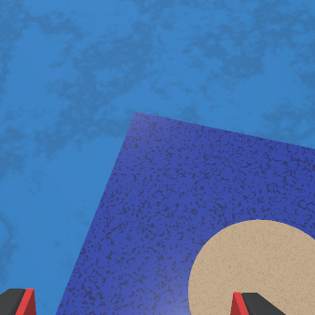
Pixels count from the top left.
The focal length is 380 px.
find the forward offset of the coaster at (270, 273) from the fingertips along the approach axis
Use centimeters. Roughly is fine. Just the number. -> 10
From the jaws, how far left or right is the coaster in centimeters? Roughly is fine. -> 9 right
